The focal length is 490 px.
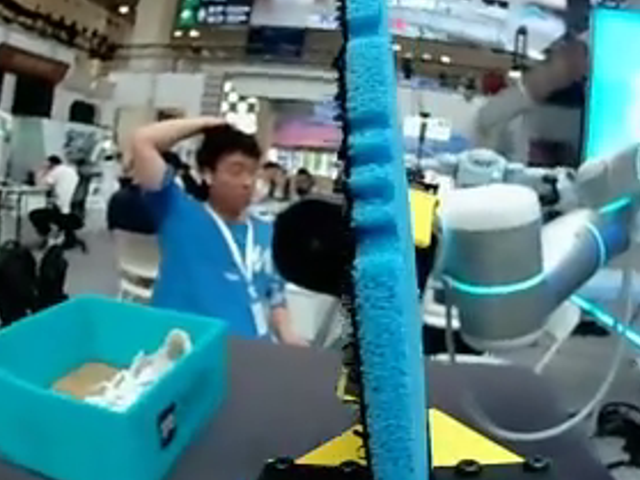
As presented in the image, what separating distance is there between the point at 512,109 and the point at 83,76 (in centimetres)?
665.4

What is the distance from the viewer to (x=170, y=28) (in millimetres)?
6663

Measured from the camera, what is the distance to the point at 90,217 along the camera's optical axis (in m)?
5.948

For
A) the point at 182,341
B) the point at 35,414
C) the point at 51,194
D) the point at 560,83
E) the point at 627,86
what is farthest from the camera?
the point at 560,83

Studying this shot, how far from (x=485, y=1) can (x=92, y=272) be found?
5.780 meters

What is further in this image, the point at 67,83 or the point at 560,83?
the point at 67,83

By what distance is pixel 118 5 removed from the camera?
7.126m

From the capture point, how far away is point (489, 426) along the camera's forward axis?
2.516 feet

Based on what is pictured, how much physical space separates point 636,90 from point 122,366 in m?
1.620

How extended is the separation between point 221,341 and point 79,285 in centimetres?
380.5

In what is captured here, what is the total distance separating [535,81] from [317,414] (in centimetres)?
611.2

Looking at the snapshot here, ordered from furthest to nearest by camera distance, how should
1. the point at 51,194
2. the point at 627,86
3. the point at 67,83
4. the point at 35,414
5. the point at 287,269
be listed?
the point at 67,83
the point at 51,194
the point at 627,86
the point at 35,414
the point at 287,269

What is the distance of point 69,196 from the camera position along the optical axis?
16.723 feet

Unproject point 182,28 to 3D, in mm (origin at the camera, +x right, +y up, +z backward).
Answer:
(-2143, 3053, -6525)

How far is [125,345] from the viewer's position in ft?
2.814

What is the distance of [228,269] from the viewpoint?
1531mm

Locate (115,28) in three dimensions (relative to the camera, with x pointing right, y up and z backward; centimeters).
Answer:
(-356.3, 342.6, -710.1)

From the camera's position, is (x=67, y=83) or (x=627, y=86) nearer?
(x=627, y=86)

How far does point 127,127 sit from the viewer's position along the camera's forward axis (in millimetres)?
6802

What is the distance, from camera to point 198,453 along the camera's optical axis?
639 millimetres

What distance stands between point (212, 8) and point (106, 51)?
2048 millimetres

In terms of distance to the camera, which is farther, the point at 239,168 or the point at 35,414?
the point at 239,168

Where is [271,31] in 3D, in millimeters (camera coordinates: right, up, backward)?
(-754, 2867, -6304)
